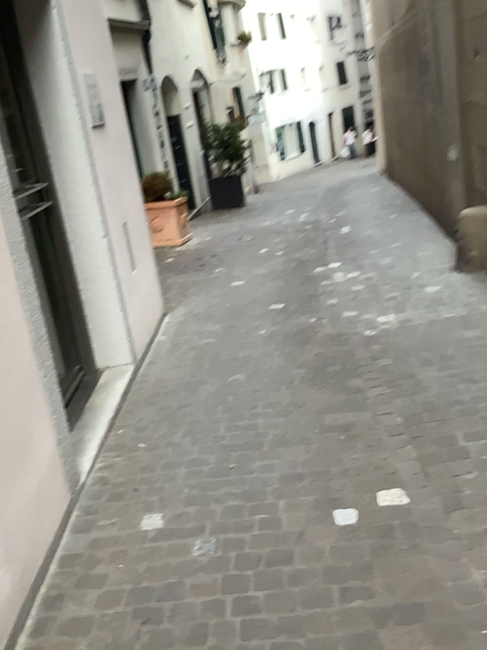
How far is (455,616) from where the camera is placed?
7.10 feet

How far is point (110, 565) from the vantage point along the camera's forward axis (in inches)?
102

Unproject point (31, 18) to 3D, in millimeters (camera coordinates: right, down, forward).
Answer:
(-1091, -1573, 3865)

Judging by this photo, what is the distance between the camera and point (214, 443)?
341cm

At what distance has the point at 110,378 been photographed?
4.23 meters

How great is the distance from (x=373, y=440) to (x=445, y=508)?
0.62m

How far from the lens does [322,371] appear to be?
161 inches

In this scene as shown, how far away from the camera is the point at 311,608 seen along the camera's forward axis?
7.43ft

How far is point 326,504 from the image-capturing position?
2.80 metres

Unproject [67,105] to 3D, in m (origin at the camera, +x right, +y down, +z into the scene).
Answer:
(-0.94, -1.18, 4.06)

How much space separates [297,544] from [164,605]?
19.0 inches

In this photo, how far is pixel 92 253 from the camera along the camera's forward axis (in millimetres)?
4223

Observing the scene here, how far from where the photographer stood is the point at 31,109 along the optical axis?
403cm

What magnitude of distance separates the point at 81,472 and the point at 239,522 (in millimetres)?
802

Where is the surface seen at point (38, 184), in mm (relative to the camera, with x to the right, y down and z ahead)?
(-1101, -755, 4095)
